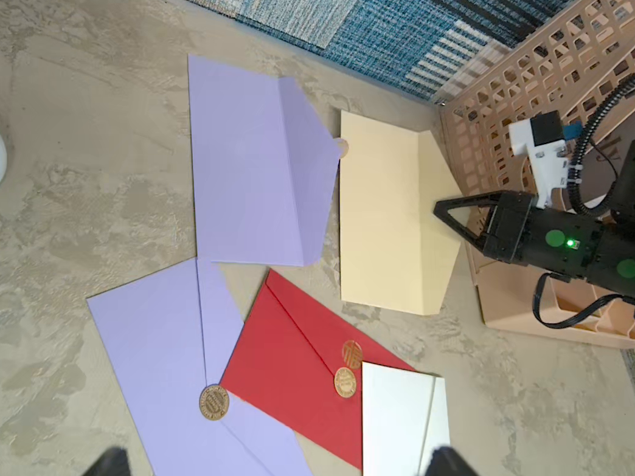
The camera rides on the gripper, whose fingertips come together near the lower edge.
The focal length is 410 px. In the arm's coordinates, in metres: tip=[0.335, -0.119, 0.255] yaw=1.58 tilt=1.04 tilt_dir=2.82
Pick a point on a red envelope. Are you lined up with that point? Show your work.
Red envelope: at (285, 363)
Going straight down, the gripper lands at: (121, 466)
Error right in the picture ≈ 0.123 m
Error up in the picture ≈ 0.074 m
Picture right, in the arm's axes = (cos(yaw), sin(yaw)) = (cos(1.58), sin(1.58)) = (-0.009, 1.000)
Picture up, in the arm's axes = (-sin(yaw), cos(yaw)) = (-1.000, -0.009)
Move = error right · picture right + error up · picture up = 0.123 · (-0.009, 1.000) + 0.074 · (-1.000, -0.009) = (-0.075, 0.122) m
Goal = tip + move = (0.335, -0.119) + (-0.075, 0.122) = (0.260, 0.003) m
Length of the move = √((-0.075)² + 0.122²) = 0.143 m
Lined up (within 0.02 m)? 0.143 ≥ 0.02, so no
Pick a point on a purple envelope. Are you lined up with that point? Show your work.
Purple envelope: at (264, 151)
Going straight down, the gripper lands at: (121, 466)
Error right in the picture ≈ 0.094 m
Error up in the picture ≈ 0.277 m
Picture right, in the arm's axes = (cos(yaw), sin(yaw)) = (cos(1.58), sin(1.58)) = (-0.009, 1.000)
Picture up, in the arm's axes = (-sin(yaw), cos(yaw)) = (-1.000, -0.009)
Move = error right · picture right + error up · picture up = 0.094 · (-0.009, 1.000) + 0.277 · (-1.000, -0.009) = (-0.278, 0.092) m
Goal = tip + move = (0.335, -0.119) + (-0.278, 0.092) = (0.057, -0.027) m
Length of the move = √((-0.278)² + 0.092²) = 0.293 m
Lined up (within 0.02 m)? 0.293 ≥ 0.02, so no
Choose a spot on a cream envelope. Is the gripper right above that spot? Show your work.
Cream envelope: at (398, 247)
Going straight down, the gripper lands at: (121, 466)
Error right in the picture ≈ 0.270 m
Error up in the picture ≈ 0.211 m
Picture right, in the arm's axes = (cos(yaw), sin(yaw)) = (cos(1.58), sin(1.58)) = (-0.009, 1.000)
Picture up, in the arm's axes = (-sin(yaw), cos(yaw)) = (-1.000, -0.009)
Move = error right · picture right + error up · picture up = 0.270 · (-0.009, 1.000) + 0.211 · (-1.000, -0.009) = (-0.213, 0.268) m
Goal = tip + move = (0.335, -0.119) + (-0.213, 0.268) = (0.122, 0.149) m
Length of the move = √((-0.213)² + 0.268²) = 0.342 m
Lined up (within 0.02 m)? 0.342 ≥ 0.02, so no
